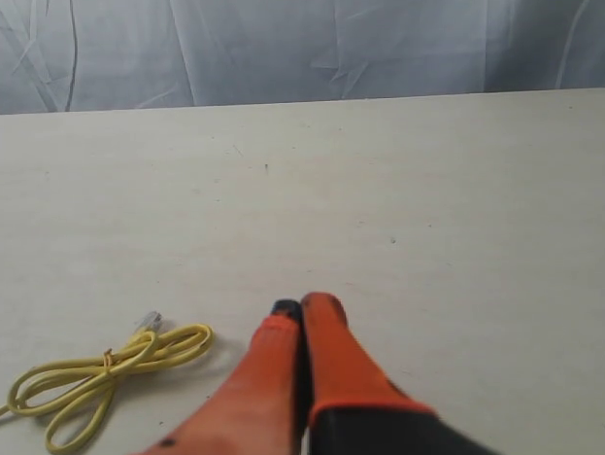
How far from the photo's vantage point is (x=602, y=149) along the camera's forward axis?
521mm

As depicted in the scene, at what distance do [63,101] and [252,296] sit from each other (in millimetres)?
675

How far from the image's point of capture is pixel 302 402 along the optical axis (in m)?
0.10

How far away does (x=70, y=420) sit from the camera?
305mm

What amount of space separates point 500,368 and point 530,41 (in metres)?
0.58

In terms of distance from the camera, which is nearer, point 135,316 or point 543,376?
point 543,376

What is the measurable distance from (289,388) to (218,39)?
0.76 m

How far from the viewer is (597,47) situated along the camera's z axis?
0.71 meters

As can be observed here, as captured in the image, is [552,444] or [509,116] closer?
[552,444]

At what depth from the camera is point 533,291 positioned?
0.37 meters

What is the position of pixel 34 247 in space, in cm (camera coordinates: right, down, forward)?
(-24.8, 1.8, 44.7)

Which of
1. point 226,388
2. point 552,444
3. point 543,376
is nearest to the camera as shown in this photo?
point 226,388

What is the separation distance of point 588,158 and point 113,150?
0.55 m

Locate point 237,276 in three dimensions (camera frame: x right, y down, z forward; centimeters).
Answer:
(-5.4, 4.1, 39.8)

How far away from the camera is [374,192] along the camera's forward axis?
0.48 m

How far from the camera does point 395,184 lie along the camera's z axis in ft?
1.61

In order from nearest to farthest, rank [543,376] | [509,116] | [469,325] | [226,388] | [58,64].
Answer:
1. [226,388]
2. [543,376]
3. [469,325]
4. [509,116]
5. [58,64]

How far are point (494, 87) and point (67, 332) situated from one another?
68.8cm

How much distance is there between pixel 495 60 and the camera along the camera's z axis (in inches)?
28.75

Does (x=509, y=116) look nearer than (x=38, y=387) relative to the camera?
No

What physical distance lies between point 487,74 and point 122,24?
0.58 metres

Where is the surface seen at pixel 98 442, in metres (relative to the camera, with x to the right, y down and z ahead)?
(-0.122, 0.128, 0.293)

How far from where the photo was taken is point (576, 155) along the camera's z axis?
513mm
